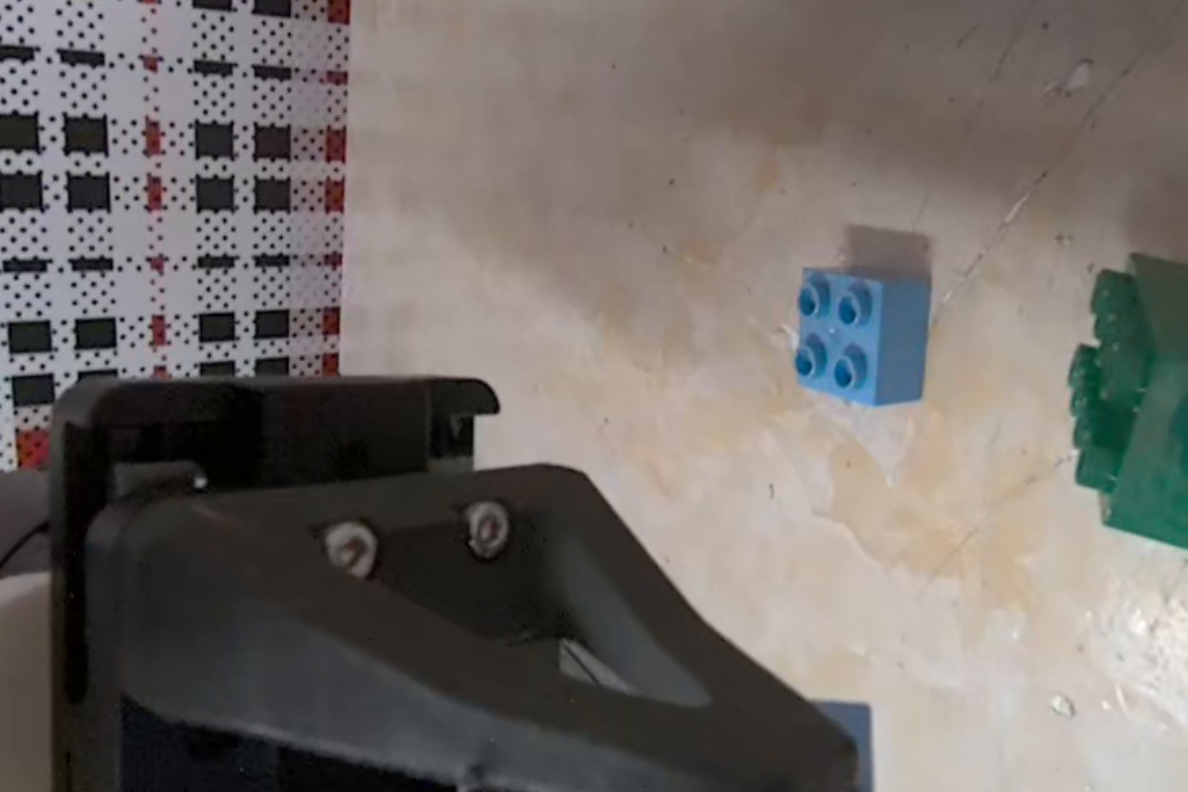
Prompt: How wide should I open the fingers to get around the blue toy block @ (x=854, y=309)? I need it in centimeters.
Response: about 3.5 cm

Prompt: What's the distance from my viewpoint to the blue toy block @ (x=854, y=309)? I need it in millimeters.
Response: about 290 mm

